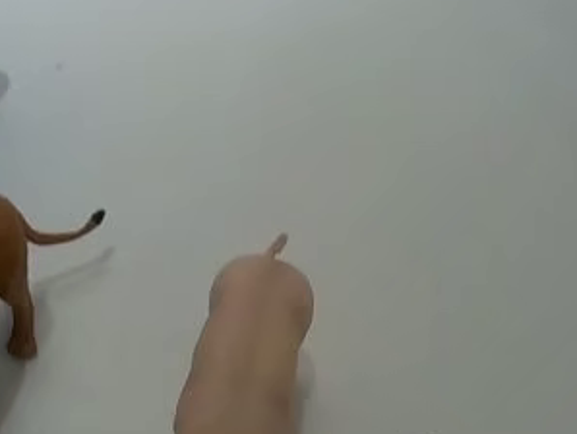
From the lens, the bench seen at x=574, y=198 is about 13.1 inches away.
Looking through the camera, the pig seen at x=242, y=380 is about 7.7 inches away.
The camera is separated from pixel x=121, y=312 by 10.2 inches.
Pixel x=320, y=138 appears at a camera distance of 13.6 inches.
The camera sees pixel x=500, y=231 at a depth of 12.4 inches.
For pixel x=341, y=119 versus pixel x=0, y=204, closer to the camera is pixel x=0, y=204.
